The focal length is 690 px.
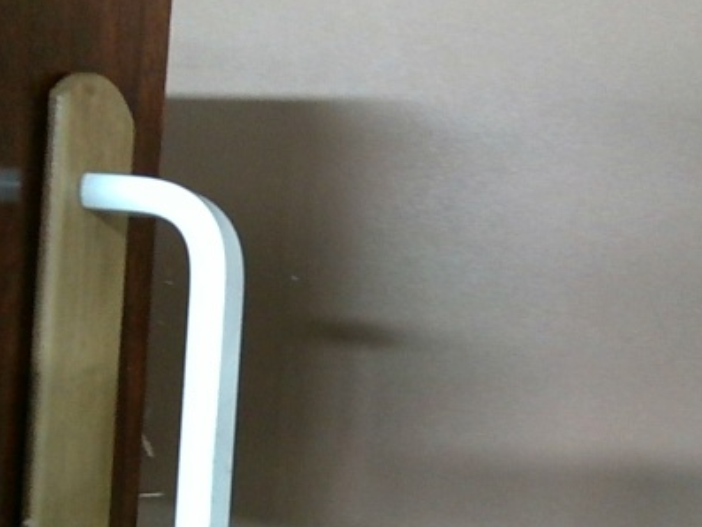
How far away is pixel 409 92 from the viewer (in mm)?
283

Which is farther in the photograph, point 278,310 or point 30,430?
point 278,310

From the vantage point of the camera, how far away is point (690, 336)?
0.25m

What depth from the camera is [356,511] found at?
0.906ft

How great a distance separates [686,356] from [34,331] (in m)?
0.22

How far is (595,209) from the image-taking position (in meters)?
0.26

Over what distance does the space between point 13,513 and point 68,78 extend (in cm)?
8.7

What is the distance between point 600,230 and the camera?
10.27 inches

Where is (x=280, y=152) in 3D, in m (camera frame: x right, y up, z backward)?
(-0.028, 0.046, -0.294)

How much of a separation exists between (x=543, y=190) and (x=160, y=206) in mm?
169

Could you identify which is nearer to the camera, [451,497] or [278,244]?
[451,497]

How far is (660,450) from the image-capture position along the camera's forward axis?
0.25 m

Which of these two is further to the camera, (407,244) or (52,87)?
(407,244)

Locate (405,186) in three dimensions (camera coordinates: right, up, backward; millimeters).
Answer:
(23, 31, -280)

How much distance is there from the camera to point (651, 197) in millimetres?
257

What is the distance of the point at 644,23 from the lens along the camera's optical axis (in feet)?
0.86

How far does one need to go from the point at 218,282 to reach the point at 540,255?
0.530 feet

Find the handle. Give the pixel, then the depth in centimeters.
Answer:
(207, 446), 13.9 centimeters
